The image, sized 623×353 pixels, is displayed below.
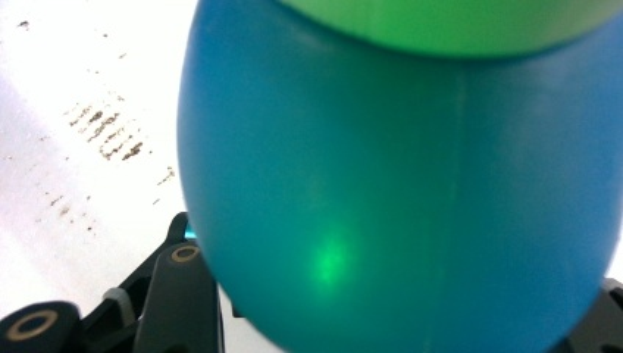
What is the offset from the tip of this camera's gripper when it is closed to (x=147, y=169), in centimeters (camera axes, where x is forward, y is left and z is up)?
(9.9, 11.7, 1.1)

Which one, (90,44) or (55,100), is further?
(90,44)

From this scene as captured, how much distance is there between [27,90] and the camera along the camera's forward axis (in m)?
0.24

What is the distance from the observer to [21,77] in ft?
0.81

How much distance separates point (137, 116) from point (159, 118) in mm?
17

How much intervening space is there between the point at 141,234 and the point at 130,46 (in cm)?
16.3

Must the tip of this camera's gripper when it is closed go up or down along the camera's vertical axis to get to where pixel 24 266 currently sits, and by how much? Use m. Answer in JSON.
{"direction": "down", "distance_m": 0.046}

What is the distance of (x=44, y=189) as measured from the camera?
8.11 inches

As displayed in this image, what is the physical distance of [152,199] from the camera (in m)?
0.20

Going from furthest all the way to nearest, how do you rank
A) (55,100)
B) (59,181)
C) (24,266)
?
1. (55,100)
2. (59,181)
3. (24,266)

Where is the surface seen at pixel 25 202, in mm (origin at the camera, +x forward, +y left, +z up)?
(202, 182, -17)

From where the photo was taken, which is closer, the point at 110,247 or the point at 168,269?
the point at 168,269

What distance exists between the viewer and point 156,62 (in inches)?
9.94

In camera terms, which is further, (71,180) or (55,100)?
(55,100)

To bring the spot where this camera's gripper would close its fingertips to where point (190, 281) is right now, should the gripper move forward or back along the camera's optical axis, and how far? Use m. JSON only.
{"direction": "back", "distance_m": 0.048}

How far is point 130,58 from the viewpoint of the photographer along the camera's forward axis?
25.5cm

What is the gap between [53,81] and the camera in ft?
0.80

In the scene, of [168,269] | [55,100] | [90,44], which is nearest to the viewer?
[168,269]

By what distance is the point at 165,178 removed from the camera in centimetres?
20.9

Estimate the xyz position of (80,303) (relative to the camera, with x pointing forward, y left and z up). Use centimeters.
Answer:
(17.6, 12.8, -7.1)

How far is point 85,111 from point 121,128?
3.4 centimetres

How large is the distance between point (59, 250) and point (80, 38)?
181mm

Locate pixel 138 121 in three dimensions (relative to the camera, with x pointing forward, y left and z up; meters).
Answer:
(0.228, 0.124, 0.039)

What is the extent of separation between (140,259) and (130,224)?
24mm

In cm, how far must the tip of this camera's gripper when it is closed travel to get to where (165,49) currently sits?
22.3

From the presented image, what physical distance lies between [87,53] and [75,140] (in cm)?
8.4

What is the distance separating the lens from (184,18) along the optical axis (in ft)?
0.90
